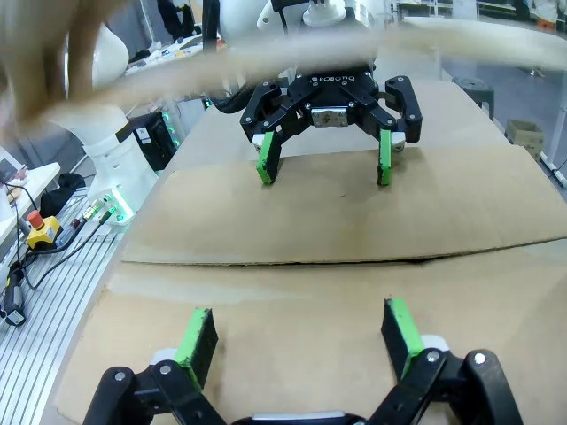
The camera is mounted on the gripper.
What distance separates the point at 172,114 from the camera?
roughly 215.9 cm

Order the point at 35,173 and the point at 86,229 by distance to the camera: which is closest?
the point at 86,229

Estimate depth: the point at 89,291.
roughly 54.4 cm

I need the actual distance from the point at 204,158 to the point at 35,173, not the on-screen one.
roughly 70.2 cm

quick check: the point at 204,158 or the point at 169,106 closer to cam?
the point at 204,158

